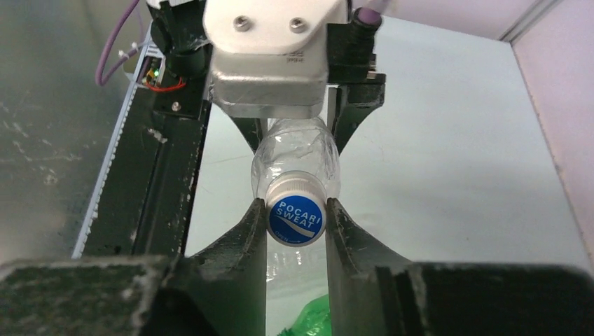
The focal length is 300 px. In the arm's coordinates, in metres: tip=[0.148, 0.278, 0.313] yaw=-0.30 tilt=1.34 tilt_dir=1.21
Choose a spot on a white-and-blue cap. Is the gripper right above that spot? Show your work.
White-and-blue cap: pixel (297, 221)
Spot straight below the gripper: (298, 204)
Gap right in the picture ≈ -0.003 m
Gap up in the picture ≈ -0.013 m
Picture right, in the arm's axes = (cos(yaw), sin(yaw)) = (cos(-0.30), sin(-0.30)) = (0.955, -0.296)
Picture up, in the arm's axes = (-sin(yaw), cos(yaw)) = (0.296, 0.955)
Move = gap right · picture right + gap up · picture up = -0.003 · (0.955, -0.296) + (-0.013) · (0.296, 0.955) = (-0.007, -0.012) m
Target = tip + move = (0.148, 0.278) + (-0.007, -0.012) = (0.141, 0.266) m
Length of the move = √((-0.007)² + (-0.012)²) = 0.014 m
Lined up (within 0.02 m)? 0.014 < 0.02, so yes
